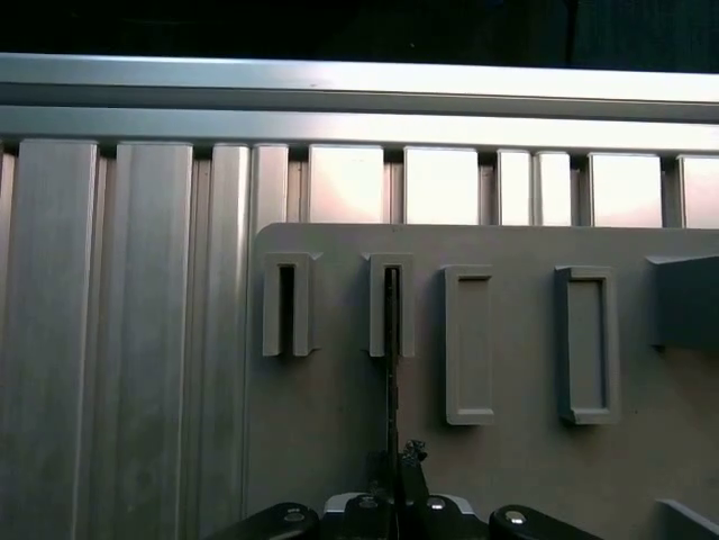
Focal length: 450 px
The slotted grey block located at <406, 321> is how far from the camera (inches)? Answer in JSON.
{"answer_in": 5.9}
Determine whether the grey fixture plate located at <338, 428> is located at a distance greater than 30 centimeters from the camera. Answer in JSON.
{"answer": false}
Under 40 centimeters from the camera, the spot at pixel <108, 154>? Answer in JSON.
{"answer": true}
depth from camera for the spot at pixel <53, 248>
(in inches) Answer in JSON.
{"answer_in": 6.9}
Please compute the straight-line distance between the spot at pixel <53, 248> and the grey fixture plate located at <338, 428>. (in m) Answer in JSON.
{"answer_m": 0.134}
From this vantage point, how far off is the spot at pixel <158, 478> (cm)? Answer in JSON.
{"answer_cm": 17.3}
